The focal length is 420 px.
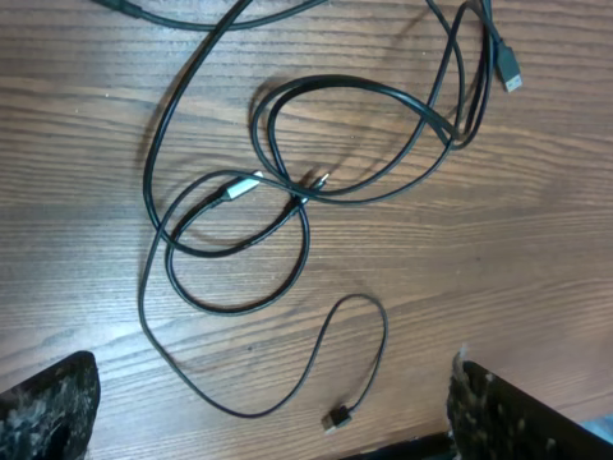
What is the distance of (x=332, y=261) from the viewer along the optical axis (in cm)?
35.1

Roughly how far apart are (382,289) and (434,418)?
223 millimetres

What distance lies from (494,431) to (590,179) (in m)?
0.456

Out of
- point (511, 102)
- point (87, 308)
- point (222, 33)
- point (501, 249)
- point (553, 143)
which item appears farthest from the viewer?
point (501, 249)

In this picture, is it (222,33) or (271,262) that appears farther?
(271,262)

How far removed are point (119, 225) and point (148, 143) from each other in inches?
2.29

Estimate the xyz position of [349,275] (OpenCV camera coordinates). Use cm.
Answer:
(3.6, 3.9, 36.3)

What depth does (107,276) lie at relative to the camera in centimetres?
27.7

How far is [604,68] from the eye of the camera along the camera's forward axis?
0.391 m

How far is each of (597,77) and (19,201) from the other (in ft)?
1.570

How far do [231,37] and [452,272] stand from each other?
297 mm

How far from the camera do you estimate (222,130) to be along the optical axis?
272 mm

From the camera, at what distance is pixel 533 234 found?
0.442 meters

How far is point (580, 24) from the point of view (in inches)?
14.21

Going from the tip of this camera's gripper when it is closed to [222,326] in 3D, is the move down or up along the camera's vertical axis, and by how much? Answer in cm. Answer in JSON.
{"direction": "down", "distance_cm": 4.4}

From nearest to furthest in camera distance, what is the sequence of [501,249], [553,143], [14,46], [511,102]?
[14,46], [511,102], [553,143], [501,249]

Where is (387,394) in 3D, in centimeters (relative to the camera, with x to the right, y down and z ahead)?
(8.6, 17.6, 44.9)

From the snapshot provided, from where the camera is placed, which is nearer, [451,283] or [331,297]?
[331,297]

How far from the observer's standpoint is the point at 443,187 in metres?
0.368

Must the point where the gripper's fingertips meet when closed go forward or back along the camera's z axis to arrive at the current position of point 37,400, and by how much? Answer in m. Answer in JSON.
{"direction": "back", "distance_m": 0.026}

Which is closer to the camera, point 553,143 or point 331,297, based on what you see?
point 331,297

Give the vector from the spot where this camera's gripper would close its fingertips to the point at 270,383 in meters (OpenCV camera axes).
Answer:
(-0.027, 0.106, 0.281)

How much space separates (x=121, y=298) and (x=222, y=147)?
12.9cm

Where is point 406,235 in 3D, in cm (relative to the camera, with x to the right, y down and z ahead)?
(8.8, 0.5, 37.3)

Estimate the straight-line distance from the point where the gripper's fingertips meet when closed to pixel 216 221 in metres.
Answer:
0.212

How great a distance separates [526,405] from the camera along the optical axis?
0.072 meters

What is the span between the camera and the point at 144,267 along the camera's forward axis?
11.23 inches
